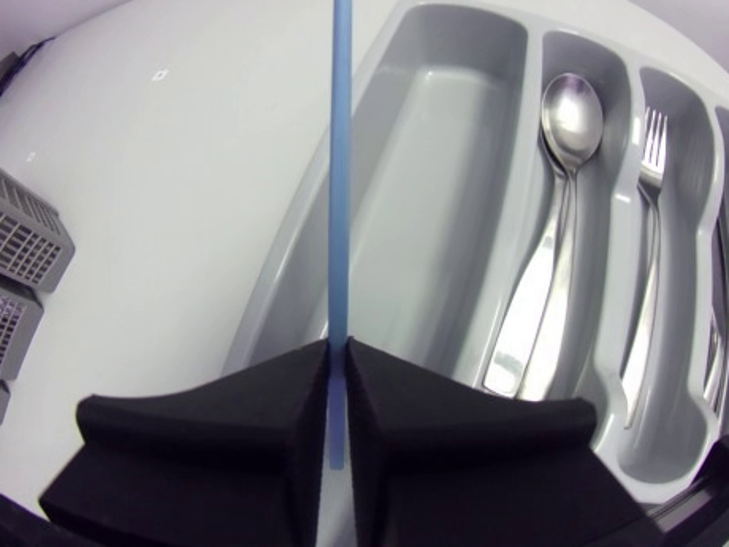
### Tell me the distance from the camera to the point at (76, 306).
The camera is 21.1 cm from the point at (76, 306).

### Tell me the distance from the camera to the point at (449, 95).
The camera is 21.7 cm from the point at (449, 95).

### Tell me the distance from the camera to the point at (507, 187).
The camera is 13.5 cm from the point at (507, 187).

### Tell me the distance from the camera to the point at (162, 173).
The camera is 23.6 cm from the point at (162, 173).

